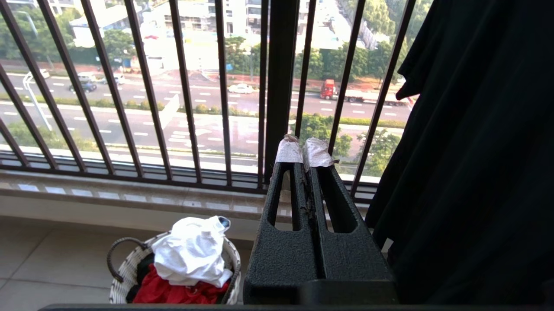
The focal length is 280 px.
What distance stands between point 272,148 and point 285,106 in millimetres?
183

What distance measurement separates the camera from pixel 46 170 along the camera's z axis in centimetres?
132.0

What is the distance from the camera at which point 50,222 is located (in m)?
1.384

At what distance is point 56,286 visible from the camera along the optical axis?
3.860ft

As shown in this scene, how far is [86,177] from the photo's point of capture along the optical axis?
51.98 inches

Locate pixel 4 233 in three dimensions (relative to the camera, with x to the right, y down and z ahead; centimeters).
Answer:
(-134.4, 37.6, 134.4)

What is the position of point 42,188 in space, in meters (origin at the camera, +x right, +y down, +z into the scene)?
(-1.144, 0.155, 1.322)

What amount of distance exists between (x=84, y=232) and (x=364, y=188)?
1.372m

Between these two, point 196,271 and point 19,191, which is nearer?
point 196,271

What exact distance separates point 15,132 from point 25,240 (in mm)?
518

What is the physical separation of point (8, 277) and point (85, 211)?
1.224 feet

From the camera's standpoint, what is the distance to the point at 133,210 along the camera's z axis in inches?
53.14

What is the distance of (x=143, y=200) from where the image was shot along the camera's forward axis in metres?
1.285

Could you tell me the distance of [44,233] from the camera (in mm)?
1347

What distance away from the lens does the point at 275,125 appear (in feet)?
3.398

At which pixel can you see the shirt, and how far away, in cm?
(190, 252), 81.1 cm

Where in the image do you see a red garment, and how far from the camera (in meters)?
(173, 292), 0.790 meters

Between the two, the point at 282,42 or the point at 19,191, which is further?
the point at 19,191

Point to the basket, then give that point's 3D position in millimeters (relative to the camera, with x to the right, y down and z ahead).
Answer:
(125, 271), at (-480, 359, 857)
